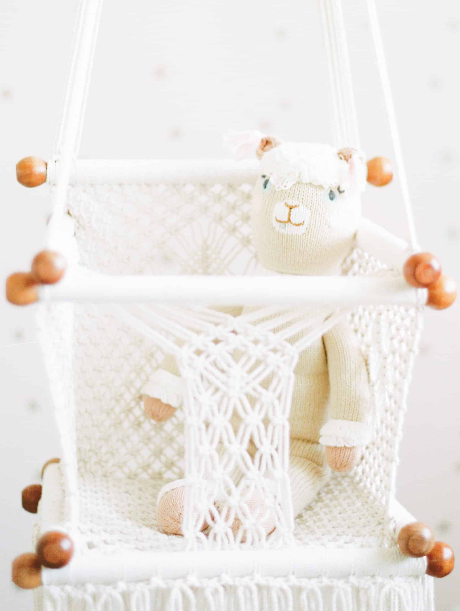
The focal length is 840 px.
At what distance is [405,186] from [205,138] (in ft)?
1.80

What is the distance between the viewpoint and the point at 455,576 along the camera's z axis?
1.38 metres

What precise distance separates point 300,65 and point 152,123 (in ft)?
0.78

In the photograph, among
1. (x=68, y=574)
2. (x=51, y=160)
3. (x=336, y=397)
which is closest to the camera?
(x=68, y=574)

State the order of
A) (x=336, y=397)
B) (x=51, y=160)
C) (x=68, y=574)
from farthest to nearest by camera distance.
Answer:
1. (x=51, y=160)
2. (x=336, y=397)
3. (x=68, y=574)

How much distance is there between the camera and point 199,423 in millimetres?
740

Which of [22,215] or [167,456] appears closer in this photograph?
[167,456]

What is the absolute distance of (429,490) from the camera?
135cm

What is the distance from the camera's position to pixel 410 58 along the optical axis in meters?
1.24

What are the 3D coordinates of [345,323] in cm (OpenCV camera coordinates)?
(13, 2, 94)

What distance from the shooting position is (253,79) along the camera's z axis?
1242 mm

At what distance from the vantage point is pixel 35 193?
1.26 meters

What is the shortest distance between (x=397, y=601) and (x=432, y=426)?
60cm

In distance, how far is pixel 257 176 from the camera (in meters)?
1.02

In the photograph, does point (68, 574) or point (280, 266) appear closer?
point (68, 574)

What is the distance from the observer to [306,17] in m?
1.23

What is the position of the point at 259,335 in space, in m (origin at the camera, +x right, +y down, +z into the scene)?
(0.03, 0.03, 0.73)

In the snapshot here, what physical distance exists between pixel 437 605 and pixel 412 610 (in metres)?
0.67

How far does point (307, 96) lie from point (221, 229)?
0.25m

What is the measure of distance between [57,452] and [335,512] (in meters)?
0.57

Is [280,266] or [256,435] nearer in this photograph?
[256,435]

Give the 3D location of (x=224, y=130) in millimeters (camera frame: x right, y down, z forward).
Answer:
(-8, -262, 1254)

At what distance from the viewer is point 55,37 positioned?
122 cm
